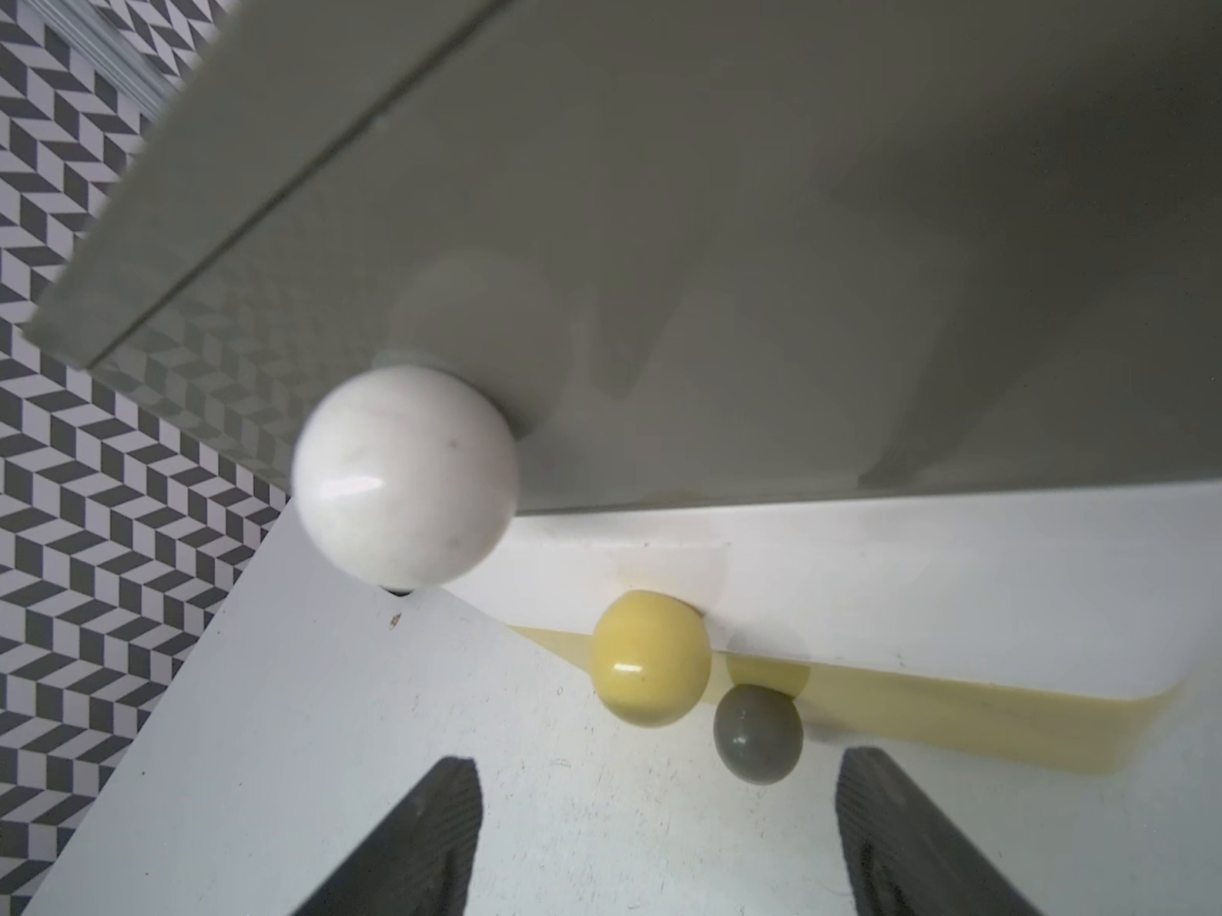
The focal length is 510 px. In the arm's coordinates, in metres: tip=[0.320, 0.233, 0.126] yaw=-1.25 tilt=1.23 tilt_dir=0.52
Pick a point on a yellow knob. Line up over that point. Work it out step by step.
Yellow knob: pixel (651, 641)
Spot straight below the gripper: (817, 854)
Offset right in the picture: about -0.001 m
Offset up in the picture: about 0.026 m
Picture right, in the arm's axes = (cos(yaw), sin(yaw)) = (cos(-1.25), sin(-1.25)) = (0.315, -0.949)
Picture up, in the arm's axes = (-sin(yaw), cos(yaw)) = (0.949, 0.315)
Move = offset right * picture right + offset up * picture up = -0.001 * (0.315, -0.949) + 0.026 * (0.949, 0.315) = (0.024, 0.009) m
Goal = tip + move = (0.320, 0.233) + (0.024, 0.009) = (0.344, 0.242) m
Length of the move = sqrt(0.024^2 + 0.009^2) = 0.026 m
Lined up to begin with (within 0.02 m)? 0.026 >= 0.02, so no
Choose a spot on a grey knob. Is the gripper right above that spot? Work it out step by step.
Grey knob: pixel (753, 737)
Spot straight below the gripper: (817, 854)
Offset right in the picture: about 0.001 m
Offset up in the picture: about 0.021 m
Picture right, in the arm's axes = (cos(yaw), sin(yaw)) = (cos(-1.25), sin(-1.25)) = (0.315, -0.949)
Picture up, in the arm's axes = (-sin(yaw), cos(yaw)) = (0.949, 0.315)
Move = offset right * picture right + offset up * picture up = 0.001 * (0.315, -0.949) + 0.021 * (0.949, 0.315) = (0.020, 0.006) m
Goal = tip + move = (0.320, 0.233) + (0.020, 0.006) = (0.340, 0.239) m
Length of the move = sqrt(0.020^2 + 0.006^2) = 0.021 m
Lined up (within 0.02 m)? 0.021 >= 0.02, so no
